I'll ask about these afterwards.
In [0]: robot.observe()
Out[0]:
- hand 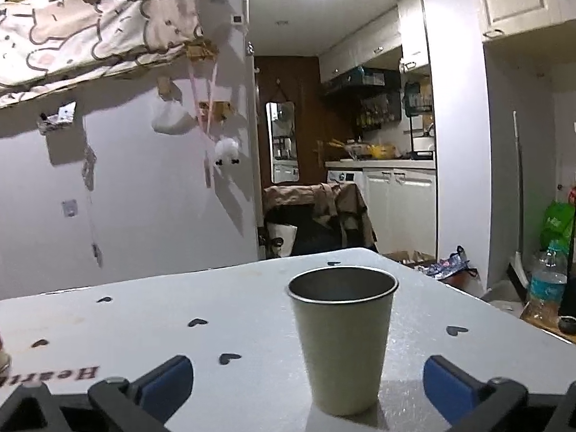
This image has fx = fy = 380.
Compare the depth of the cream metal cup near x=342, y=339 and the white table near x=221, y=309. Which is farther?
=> the white table
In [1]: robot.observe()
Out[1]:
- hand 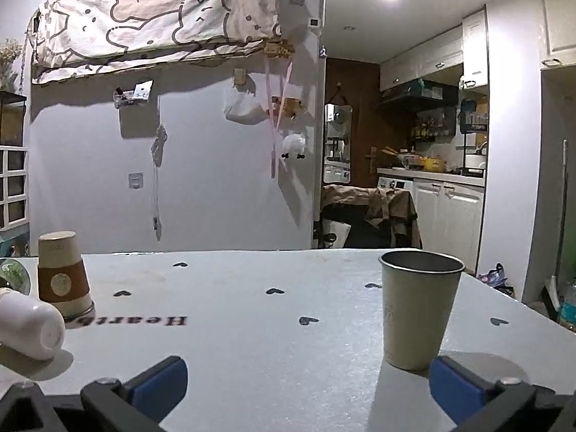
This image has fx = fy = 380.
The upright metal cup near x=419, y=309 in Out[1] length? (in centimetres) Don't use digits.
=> twelve centimetres
